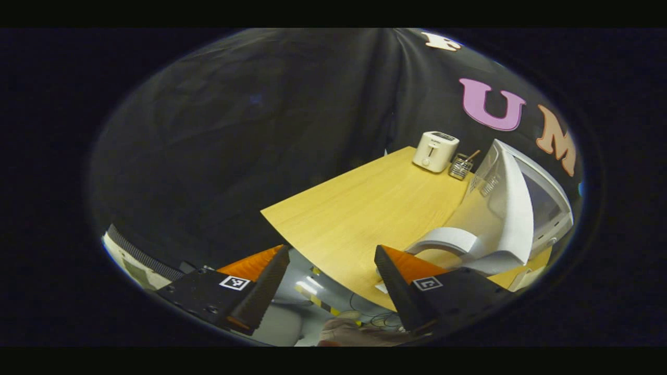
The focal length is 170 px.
does the surface at column 252, row 116 sit closer to the lens than the toaster at column 435, row 150 does
1: No
2: Yes
Answer: 2
Is the table at column 365, row 209 less than 17 cm away from where the picture was taken?
1: Yes
2: No
Answer: 2
Quick one: the surface at column 349, row 156 nearer the lens than the surface at column 261, row 290?
1: No
2: Yes
Answer: 1
